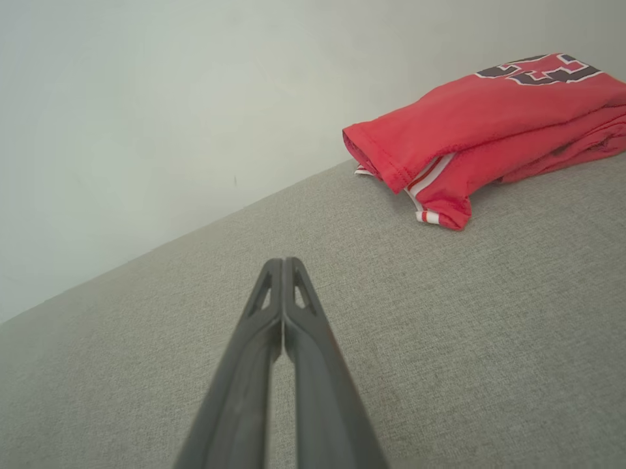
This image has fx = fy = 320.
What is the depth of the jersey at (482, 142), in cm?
25.1
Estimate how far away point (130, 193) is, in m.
0.621
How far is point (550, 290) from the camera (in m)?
0.178
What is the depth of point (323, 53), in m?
0.518
